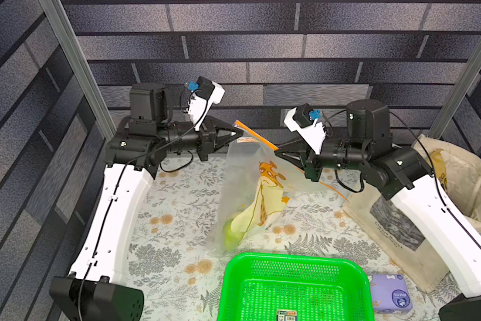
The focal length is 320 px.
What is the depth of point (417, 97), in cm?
108.0
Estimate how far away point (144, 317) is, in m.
0.85
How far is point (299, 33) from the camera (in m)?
0.92
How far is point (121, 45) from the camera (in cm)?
93.1
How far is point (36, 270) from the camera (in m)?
0.79
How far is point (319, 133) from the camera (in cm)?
57.4
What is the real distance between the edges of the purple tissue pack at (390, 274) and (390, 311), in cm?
9.6
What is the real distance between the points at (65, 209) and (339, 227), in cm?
83.6
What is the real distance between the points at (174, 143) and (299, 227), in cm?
57.0
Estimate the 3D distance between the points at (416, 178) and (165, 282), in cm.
72.7
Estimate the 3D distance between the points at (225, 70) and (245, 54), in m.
0.08
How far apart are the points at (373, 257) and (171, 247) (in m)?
0.62
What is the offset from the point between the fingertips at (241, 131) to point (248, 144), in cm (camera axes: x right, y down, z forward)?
1.3, 2.4, 1.5
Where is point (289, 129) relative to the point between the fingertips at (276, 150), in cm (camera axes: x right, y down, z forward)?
1.8, -2.8, -9.6
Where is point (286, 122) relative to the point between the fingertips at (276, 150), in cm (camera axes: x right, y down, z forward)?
1.1, -4.1, -10.1
